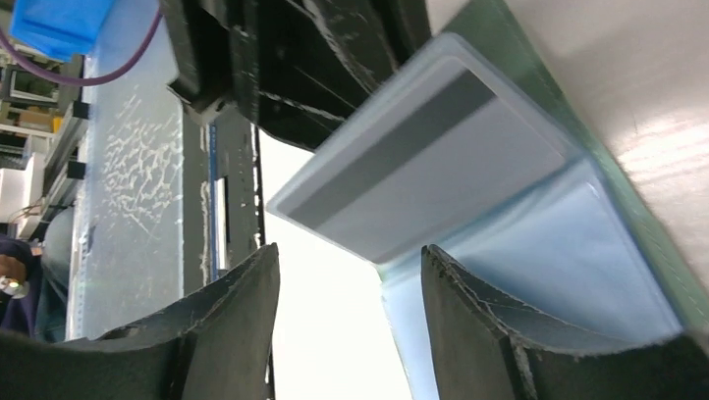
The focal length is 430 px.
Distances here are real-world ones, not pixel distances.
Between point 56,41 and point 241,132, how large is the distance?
0.63m

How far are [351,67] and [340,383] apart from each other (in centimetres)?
15.5

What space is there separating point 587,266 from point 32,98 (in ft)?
14.84

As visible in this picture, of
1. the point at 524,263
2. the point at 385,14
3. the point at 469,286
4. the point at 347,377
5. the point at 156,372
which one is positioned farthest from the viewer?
the point at 347,377

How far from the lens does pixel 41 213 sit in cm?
81.8

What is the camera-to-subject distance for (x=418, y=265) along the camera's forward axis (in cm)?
17.8

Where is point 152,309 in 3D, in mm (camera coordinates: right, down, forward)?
(-187, 102, 391)

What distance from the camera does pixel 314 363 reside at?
8.72 inches

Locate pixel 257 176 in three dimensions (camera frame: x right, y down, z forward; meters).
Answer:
(-0.065, -0.015, 0.286)

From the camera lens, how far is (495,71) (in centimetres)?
11.1

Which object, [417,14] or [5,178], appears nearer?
[417,14]

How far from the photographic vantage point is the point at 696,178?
4.50 inches

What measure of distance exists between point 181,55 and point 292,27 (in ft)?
0.12

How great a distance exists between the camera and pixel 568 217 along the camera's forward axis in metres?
0.14

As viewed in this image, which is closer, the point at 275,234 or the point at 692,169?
the point at 692,169

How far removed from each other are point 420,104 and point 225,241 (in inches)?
9.06

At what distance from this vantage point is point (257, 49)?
0.12 metres

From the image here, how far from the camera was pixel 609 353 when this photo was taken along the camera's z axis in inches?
1.66

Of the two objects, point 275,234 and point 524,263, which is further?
point 275,234

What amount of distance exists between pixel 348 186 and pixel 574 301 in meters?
0.08

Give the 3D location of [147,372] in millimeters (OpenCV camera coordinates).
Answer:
(-27, 22, 54)

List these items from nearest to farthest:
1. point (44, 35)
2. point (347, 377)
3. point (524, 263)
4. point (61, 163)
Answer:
1. point (524, 263)
2. point (347, 377)
3. point (44, 35)
4. point (61, 163)

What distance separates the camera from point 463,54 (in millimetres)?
105
